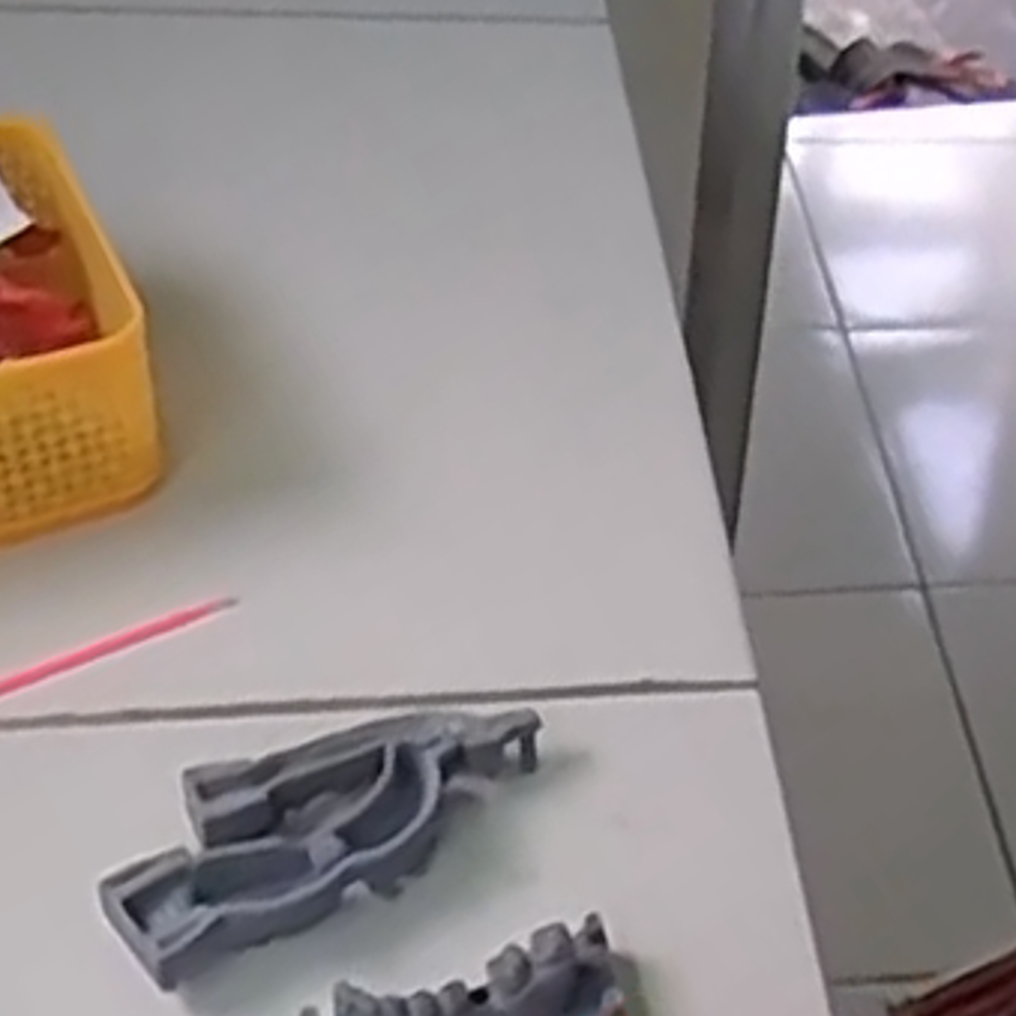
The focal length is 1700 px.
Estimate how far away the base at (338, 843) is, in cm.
42.2
